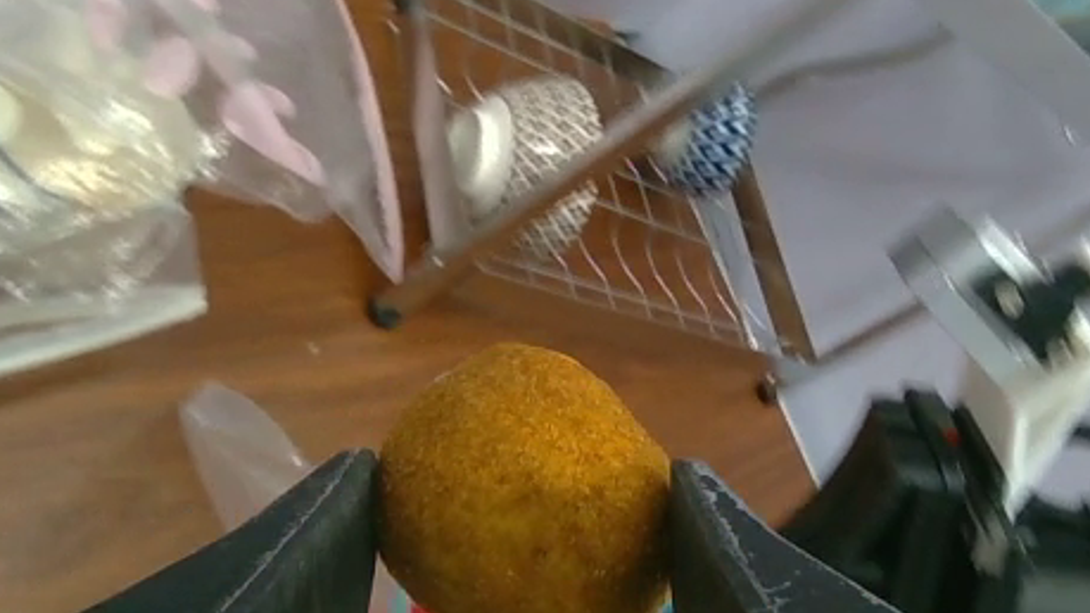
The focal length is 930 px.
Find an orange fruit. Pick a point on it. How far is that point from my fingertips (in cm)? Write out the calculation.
Where the fingertips would meet: at (522, 474), depth ≈ 14.8 cm
Orange fruit: at (523, 500), depth ≈ 12.7 cm
Forward = object depth - fingertip depth = 12.7 - 14.8 = -2.1 cm
Right of the fingertips ≈ 0.1 cm
Down from the fingertips ≈ 0.0 cm
Distance = √(forward² + right² + down²) = √((-2.1)² + 0.1² + 0.0²) = 2.1 cm
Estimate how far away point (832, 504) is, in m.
0.27
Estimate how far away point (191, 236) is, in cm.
39.2
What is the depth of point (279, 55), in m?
0.51
